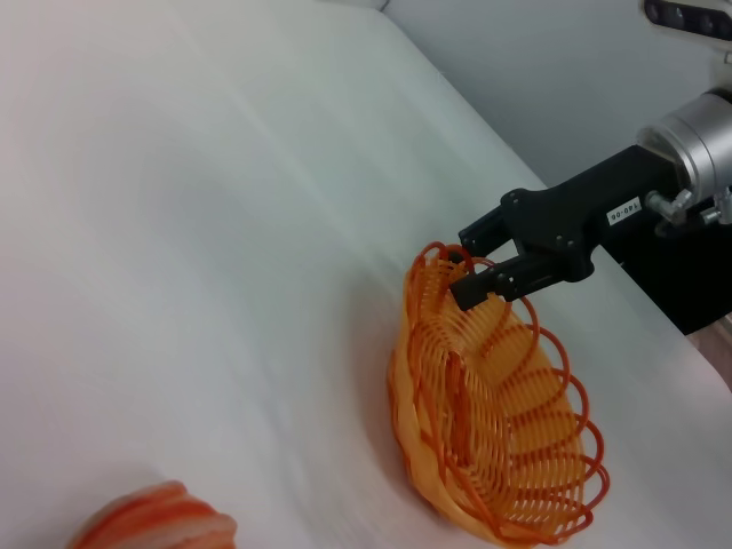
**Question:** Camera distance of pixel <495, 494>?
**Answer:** 35.0 cm from the camera.

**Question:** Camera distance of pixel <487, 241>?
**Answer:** 39.4 cm from the camera.

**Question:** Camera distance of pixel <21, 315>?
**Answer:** 25.9 cm from the camera.

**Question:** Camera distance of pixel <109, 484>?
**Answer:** 24.0 cm from the camera.

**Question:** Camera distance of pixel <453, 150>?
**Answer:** 65.4 cm from the camera.

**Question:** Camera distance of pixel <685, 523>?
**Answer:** 48.3 cm from the camera.

